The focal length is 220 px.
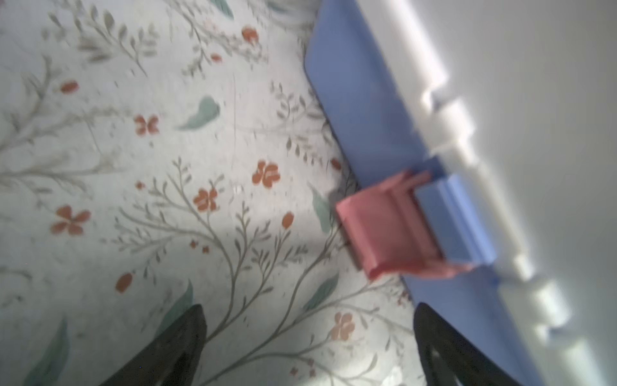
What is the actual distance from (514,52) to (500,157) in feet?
0.09

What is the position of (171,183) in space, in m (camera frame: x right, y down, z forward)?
(-0.073, -0.005, 0.116)

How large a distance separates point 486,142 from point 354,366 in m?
0.13

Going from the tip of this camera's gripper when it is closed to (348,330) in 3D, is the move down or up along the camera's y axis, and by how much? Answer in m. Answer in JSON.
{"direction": "down", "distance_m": 0.025}

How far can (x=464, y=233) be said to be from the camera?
0.08 meters

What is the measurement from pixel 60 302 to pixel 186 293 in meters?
0.05

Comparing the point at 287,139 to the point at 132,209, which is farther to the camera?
the point at 287,139

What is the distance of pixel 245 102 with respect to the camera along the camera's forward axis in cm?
13.8

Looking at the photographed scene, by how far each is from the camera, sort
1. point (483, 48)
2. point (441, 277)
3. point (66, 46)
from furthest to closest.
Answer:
point (66, 46), point (441, 277), point (483, 48)

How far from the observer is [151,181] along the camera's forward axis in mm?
113

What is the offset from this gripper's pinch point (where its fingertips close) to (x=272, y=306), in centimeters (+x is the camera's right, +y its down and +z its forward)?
(-1.9, 0.7, 2.5)

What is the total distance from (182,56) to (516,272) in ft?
0.62

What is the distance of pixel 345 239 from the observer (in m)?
0.14

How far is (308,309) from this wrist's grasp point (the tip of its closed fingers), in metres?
0.03

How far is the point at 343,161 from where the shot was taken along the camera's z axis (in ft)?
0.49

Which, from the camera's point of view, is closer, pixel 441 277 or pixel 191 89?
pixel 441 277

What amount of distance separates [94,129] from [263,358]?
14.0 centimetres

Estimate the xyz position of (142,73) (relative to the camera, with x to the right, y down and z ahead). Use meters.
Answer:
(-0.094, -0.064, 0.123)

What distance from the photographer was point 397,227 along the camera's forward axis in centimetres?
11.1

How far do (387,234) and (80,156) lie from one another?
0.522 feet

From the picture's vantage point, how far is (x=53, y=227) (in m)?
0.10

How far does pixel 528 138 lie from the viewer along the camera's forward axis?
2.37 inches

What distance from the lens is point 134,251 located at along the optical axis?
105mm

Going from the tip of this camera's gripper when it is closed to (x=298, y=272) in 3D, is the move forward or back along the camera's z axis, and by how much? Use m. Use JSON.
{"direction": "forward", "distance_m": 0.033}

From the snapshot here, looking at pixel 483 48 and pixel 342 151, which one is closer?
pixel 483 48

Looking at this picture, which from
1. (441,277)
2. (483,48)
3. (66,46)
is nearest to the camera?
(483,48)

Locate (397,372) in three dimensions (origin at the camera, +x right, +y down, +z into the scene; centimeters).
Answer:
(5.4, 10.2, 13.2)
